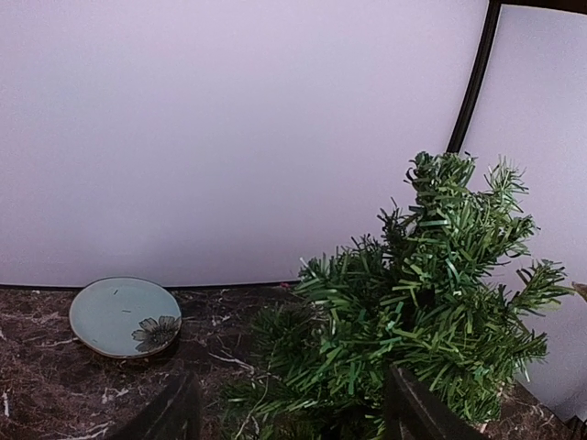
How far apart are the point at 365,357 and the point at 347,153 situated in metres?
0.60

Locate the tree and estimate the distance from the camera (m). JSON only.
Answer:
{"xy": [431, 294], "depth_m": 0.147}

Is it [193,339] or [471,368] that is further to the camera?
[193,339]

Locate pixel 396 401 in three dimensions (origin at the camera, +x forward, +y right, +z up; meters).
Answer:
(0.073, 0.030, -0.050)

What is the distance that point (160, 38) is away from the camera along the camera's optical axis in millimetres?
413

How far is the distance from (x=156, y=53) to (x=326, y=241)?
0.57 metres

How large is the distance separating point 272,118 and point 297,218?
9.27 inches

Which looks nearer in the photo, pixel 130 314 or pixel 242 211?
pixel 130 314

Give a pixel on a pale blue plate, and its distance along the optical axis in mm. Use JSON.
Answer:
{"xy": [125, 316], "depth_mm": 475}

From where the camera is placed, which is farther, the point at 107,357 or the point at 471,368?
the point at 107,357

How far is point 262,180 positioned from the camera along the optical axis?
621mm

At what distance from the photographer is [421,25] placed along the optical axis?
0.61 meters

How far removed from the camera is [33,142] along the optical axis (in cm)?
38.3

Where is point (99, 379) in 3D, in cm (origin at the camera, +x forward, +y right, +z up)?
(35.6, -26.6, -22.6)

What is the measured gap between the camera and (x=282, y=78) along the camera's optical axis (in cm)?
54.0

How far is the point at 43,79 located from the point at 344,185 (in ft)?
2.13

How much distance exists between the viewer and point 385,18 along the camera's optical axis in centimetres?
56.1

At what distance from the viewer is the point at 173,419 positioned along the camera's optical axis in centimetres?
6.5

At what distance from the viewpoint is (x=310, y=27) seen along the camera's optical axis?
1.677 ft
